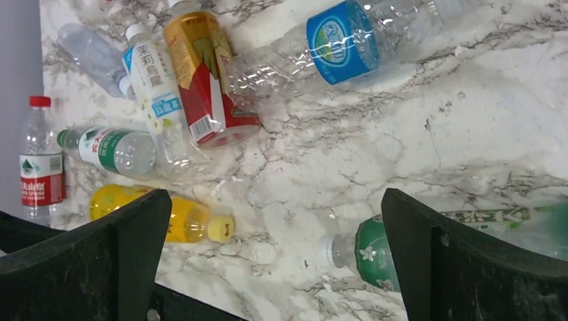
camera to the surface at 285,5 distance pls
Approximately 380 mm.
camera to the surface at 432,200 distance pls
Approximately 317 mm.
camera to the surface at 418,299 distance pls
Approximately 110 mm.
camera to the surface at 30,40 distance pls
Approximately 701 mm.
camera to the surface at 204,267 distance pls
Approximately 488 mm.
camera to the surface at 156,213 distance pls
Approximately 136 mm.
